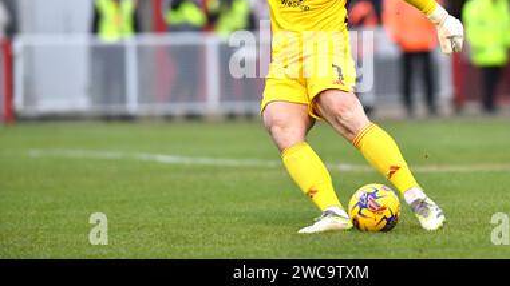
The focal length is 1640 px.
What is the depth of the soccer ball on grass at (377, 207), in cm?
912.5
